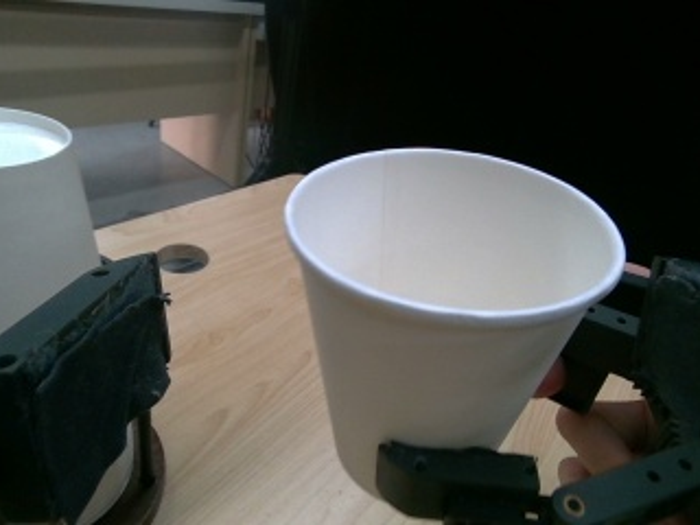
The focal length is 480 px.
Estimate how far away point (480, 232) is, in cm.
14.3
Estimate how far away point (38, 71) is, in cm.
129.4
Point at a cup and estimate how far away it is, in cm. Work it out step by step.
Position in the image: (460, 254)
Edges: (435, 150), (501, 442)
Apparent span = sqrt((501 - 435)**2 + (442 - 150)**2) = 299 px
True span ~ 8.4 cm
Depth = focal length * true span / apparent span = 480 * 8.4 / 299 = 13.5 cm
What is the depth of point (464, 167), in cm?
13.9
